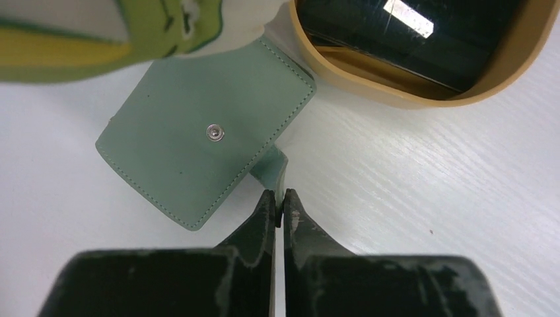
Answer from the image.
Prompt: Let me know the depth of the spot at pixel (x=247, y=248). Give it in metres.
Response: Roughly 0.075 m.

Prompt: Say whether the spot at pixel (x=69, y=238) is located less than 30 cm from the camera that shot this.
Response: yes

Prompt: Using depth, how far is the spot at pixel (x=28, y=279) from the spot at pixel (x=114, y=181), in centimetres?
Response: Close to 8.8 cm.

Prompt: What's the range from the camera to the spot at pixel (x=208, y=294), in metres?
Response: I'd say 0.031 m.

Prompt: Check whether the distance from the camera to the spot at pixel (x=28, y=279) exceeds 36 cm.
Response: no

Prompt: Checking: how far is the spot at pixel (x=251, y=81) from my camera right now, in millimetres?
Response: The depth is 141 mm.

